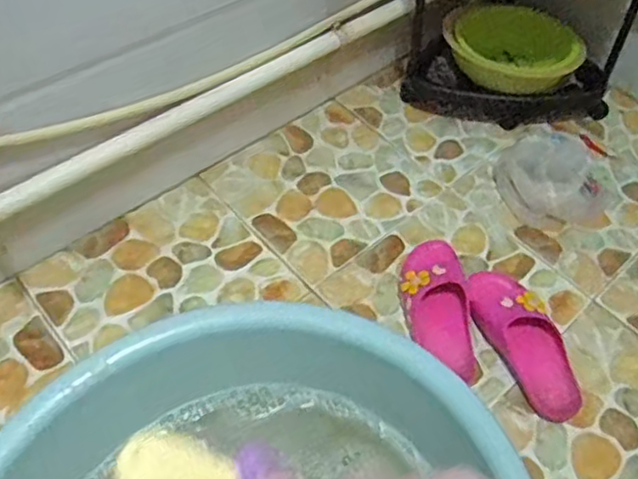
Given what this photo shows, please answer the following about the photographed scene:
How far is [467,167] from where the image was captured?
1.11 metres

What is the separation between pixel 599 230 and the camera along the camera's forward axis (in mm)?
1016

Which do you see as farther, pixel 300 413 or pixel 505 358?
pixel 505 358

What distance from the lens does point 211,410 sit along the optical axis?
656 mm

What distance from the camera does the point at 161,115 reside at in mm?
1073

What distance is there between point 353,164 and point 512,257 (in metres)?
0.31

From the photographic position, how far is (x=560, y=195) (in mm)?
1018

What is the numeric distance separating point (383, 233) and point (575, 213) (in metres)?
0.32

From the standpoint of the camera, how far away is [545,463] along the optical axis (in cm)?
82.4

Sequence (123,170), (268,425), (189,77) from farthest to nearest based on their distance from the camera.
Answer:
1. (123,170)
2. (189,77)
3. (268,425)

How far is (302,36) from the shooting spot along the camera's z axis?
1102 mm

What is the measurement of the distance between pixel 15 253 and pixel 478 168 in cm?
78.0

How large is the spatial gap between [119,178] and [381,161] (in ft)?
1.55

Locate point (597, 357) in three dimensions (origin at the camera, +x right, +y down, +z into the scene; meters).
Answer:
(0.390, 0.166, 0.889)

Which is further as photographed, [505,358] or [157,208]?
[157,208]

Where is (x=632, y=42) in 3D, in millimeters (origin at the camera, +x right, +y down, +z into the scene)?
(592, -370, 1147)

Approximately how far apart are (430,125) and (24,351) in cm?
73.6

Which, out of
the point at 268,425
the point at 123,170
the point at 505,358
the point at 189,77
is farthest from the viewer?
the point at 123,170

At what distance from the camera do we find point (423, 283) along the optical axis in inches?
36.32

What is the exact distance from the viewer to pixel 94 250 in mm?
1064

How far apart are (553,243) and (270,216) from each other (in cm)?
45.6

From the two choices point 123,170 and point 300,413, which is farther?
point 123,170

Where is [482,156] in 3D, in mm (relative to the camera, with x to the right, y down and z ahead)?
(290, -147, 1121)
